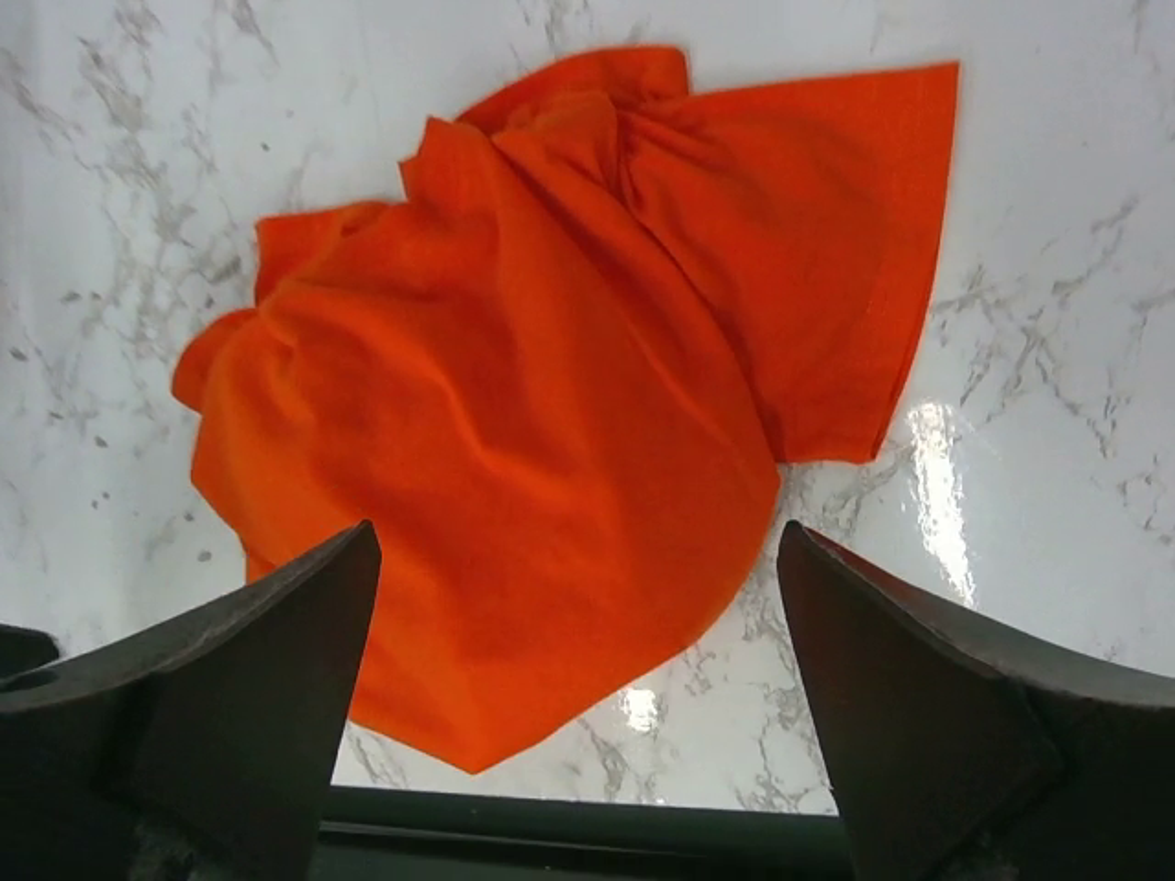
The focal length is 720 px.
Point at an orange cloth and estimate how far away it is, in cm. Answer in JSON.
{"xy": [643, 292], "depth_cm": 28.9}
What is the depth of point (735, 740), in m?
0.326
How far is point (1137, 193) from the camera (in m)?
0.255
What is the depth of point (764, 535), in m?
0.299
